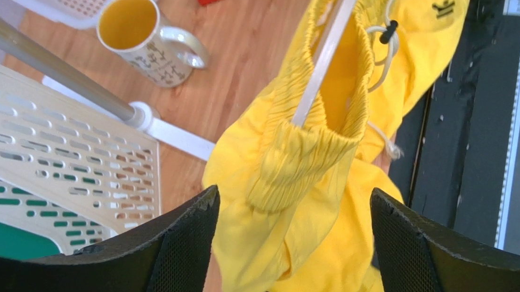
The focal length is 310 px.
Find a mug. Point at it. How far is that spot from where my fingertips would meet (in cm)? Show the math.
Where the fingertips would meet: at (294, 196), depth ~ 14.9 cm
Mug: at (158, 48), depth ~ 41.3 cm
Forward = object depth - fingertip depth = 41.3 - 14.9 = 26.4 cm
Right of the fingertips ~ -18.6 cm
Down from the fingertips ~ -16.8 cm
Total distance = sqrt(forward**2 + right**2 + down**2) = sqrt(26.4**2 + (-18.6)**2 + (-16.8)**2) = 36.4 cm
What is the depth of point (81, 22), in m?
0.424
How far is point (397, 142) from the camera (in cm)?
46.0
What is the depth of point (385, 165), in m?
0.449
